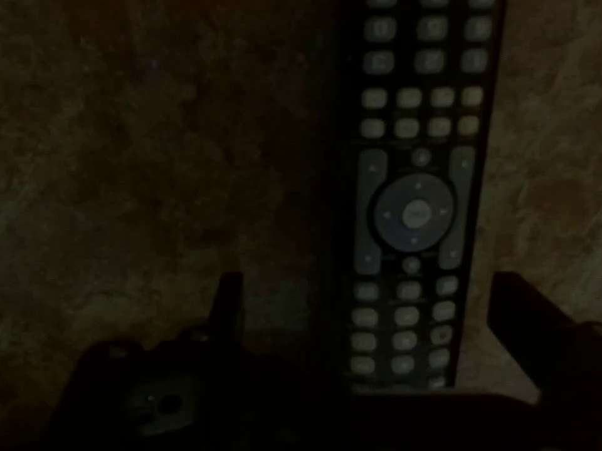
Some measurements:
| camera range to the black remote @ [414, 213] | 0.13 m |
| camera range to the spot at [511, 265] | 0.19 m |
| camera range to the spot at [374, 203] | 0.13 m |
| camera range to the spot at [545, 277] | 0.20 m |
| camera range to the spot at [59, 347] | 0.17 m |
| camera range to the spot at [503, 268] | 0.19 m |
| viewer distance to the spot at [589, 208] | 0.19 m |
